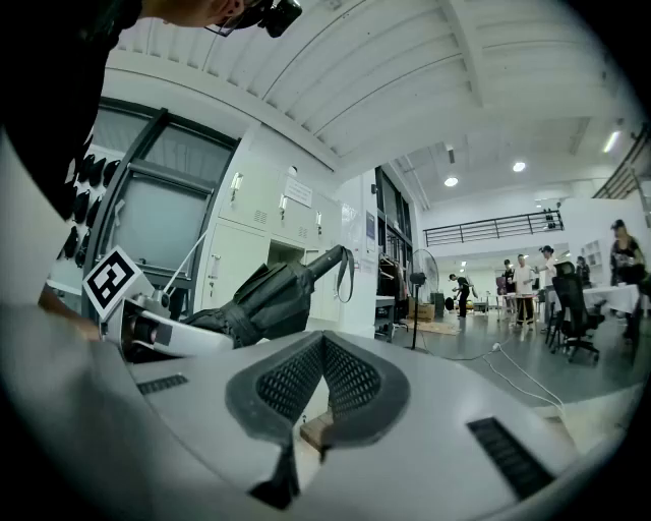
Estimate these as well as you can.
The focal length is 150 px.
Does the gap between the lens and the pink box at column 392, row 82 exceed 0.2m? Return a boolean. The camera can't see the pink box from here.
